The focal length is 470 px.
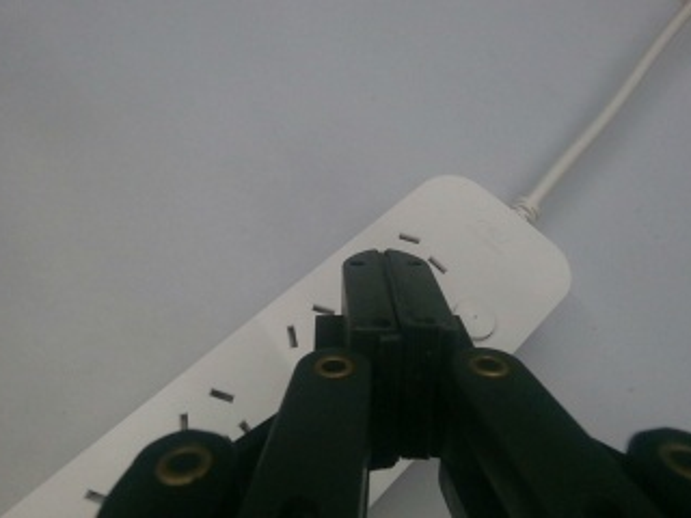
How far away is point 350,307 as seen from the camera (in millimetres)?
84

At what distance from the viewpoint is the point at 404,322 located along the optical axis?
7.7cm

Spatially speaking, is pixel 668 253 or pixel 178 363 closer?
pixel 178 363

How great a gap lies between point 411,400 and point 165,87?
0.228 metres

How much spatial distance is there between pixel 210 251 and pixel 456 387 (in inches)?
5.99

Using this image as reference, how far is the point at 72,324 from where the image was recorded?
0.180 metres

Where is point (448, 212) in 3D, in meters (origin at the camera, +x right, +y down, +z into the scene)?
(0.038, -0.017, 0.178)

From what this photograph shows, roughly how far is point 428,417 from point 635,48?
291mm

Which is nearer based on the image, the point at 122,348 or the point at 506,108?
the point at 122,348

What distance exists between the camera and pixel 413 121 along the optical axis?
0.790 feet

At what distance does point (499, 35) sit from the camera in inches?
10.87

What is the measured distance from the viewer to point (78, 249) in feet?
0.644

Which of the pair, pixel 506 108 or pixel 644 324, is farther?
pixel 506 108

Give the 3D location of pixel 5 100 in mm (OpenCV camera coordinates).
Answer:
(-175, -82, 234)

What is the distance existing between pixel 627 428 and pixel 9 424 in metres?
0.224

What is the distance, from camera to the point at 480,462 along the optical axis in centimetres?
6.2

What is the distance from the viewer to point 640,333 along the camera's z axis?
19.3 centimetres

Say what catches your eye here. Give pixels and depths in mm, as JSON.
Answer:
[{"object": "strip", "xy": [262, 363], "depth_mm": 147}, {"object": "round button", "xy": [478, 320], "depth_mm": 157}]
